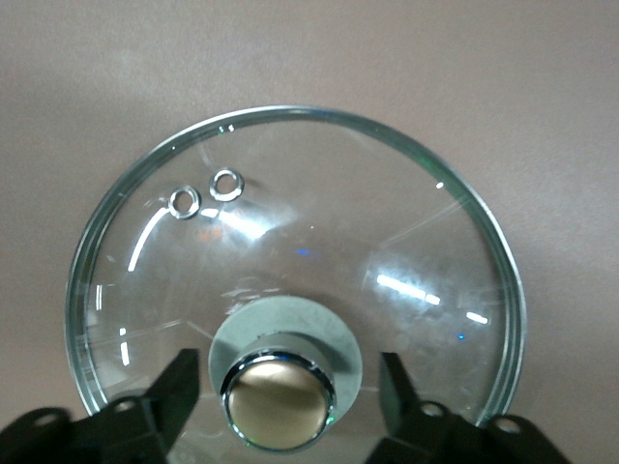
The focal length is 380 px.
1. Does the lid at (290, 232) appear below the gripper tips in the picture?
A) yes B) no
B
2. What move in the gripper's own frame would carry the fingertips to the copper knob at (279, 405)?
left: 0.1 inches, down: 0.1 inches and back: 0.7 inches
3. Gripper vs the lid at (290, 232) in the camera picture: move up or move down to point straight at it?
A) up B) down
A
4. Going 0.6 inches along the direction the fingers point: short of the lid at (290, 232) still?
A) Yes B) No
A
